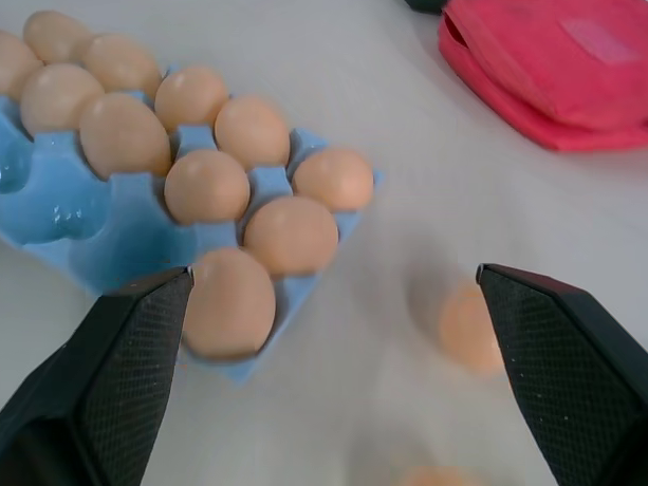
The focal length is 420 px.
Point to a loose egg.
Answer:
[470,328]

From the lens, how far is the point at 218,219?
0.174 meters

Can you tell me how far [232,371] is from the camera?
0.471 feet

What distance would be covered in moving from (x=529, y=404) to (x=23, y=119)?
0.730 ft

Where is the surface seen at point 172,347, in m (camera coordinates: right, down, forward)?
(-0.032, 0.022, 0.088)

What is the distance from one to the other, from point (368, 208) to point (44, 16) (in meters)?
0.199

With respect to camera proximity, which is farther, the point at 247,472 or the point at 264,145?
the point at 264,145

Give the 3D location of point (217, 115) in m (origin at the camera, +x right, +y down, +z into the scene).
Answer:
(-0.053, -0.064, 0.208)

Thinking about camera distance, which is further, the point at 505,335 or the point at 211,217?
the point at 211,217

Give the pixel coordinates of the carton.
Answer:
(49,221)

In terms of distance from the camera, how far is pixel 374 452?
147mm

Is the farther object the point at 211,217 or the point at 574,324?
the point at 211,217

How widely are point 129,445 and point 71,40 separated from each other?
22.3cm

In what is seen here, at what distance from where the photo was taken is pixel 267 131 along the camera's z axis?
0.203m

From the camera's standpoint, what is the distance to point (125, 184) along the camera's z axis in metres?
0.172

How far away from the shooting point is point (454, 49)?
319mm

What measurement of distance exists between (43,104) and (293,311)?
14.4cm

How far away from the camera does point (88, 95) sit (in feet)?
0.624

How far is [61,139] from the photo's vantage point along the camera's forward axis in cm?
18.0
